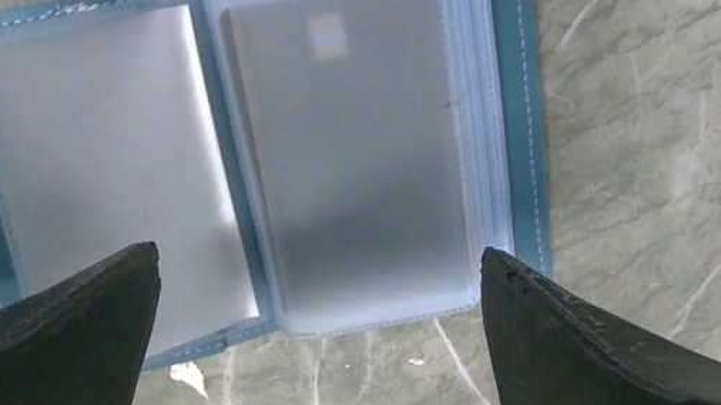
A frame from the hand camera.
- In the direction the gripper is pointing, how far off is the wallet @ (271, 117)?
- approximately 3.2 cm
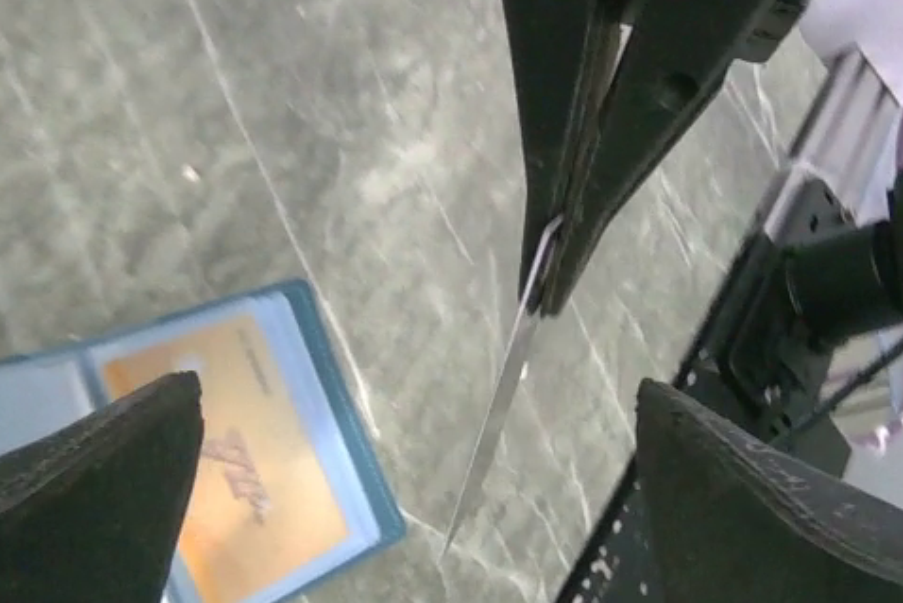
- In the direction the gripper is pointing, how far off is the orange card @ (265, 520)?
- approximately 3.0 cm
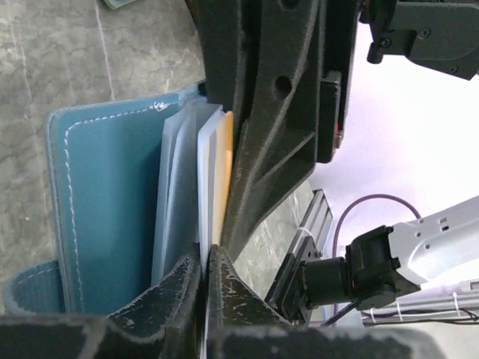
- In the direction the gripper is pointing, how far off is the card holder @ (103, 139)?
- approximately 1.2 cm
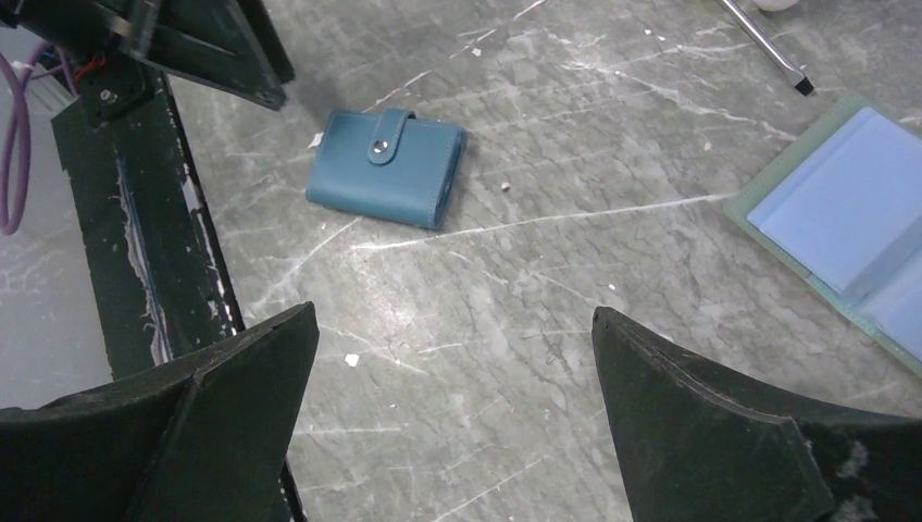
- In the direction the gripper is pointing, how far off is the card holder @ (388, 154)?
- approximately 18.6 cm
